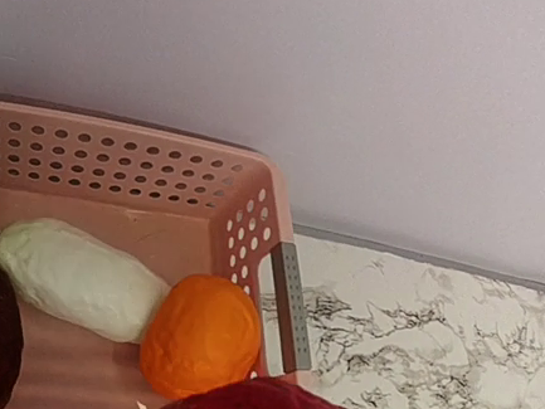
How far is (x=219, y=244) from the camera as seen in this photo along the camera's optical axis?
1.067ft

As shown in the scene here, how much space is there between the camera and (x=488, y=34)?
0.762 ft

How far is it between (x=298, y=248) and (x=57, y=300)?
0.22 metres

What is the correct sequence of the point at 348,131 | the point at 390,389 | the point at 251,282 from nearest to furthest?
the point at 251,282 < the point at 348,131 < the point at 390,389

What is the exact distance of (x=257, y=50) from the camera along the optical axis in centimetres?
24.0

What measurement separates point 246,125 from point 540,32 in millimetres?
212

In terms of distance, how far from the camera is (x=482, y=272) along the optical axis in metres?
0.53

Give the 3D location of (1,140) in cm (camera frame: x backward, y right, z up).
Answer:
(-22.6, -16.7, 4.4)

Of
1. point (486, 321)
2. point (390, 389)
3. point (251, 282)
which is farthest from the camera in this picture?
point (486, 321)

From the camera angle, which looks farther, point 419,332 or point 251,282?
point 419,332

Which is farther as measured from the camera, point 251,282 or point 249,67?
point 251,282

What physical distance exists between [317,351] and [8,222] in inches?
10.24

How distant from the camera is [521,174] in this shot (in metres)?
0.36

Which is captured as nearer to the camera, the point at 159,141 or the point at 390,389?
the point at 159,141

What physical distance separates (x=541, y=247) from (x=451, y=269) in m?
0.16

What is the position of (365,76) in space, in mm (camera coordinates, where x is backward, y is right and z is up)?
(-262, 60, 83)

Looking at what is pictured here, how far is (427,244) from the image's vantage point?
47.2cm

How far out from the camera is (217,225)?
1.096 feet

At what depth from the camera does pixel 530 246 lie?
1.657ft

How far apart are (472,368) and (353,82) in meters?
0.36

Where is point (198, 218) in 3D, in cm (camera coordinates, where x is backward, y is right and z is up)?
(-33.3, -5.9, -1.1)

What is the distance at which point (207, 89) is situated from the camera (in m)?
0.26

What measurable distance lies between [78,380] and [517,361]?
1.741ft
